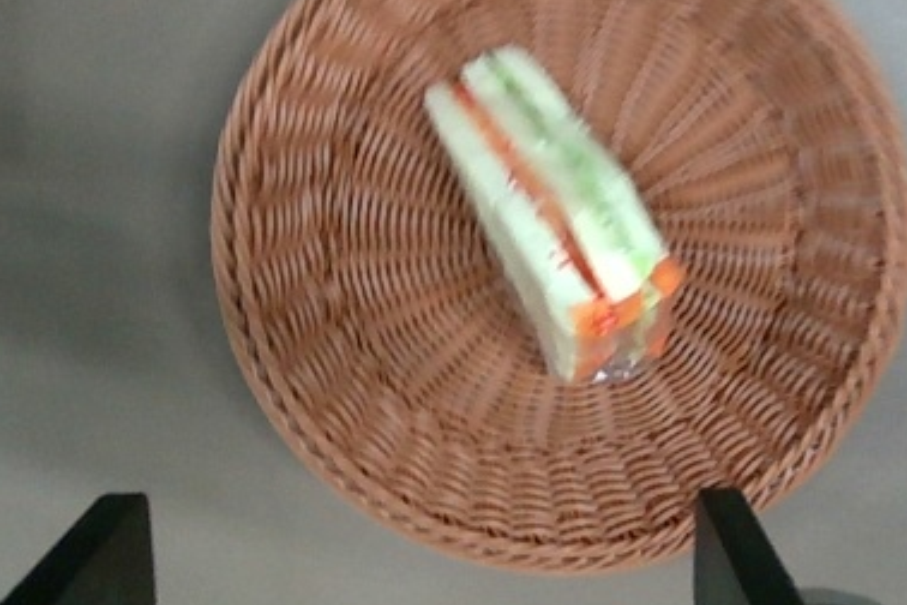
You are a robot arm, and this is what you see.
1. Let me know the depth of the sandwich at x=548, y=210. Answer in centimetres. Answer in a sentence.
The range from the camera to the sandwich at x=548, y=210 is 33.1 centimetres.
2. Say whether the sandwich at x=548, y=210 is left of the gripper. Return a boolean.
False
3. State the up/down offset of the sandwich at x=548, y=210 from the gripper's pointing line in the gripper's frame. Answer in centimetres. Answer in a sentence.
The TCP, moving up or down in the tool frame to center on the sandwich at x=548, y=210, needs to go 1.9 centimetres up.
